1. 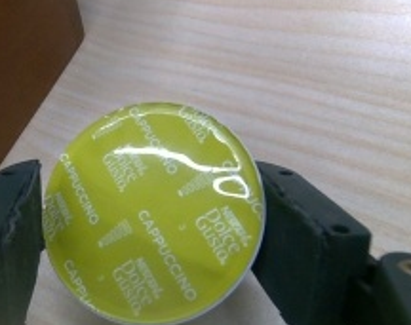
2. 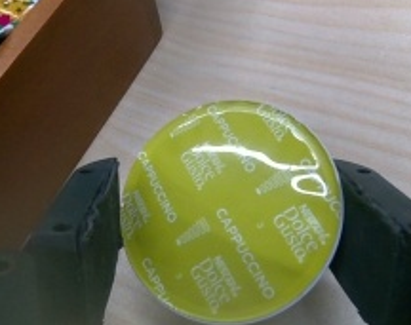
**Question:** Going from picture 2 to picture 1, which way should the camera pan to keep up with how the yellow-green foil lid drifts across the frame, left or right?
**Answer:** left

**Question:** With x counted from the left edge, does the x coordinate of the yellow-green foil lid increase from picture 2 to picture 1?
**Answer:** no

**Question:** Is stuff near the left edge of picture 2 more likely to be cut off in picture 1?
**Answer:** yes

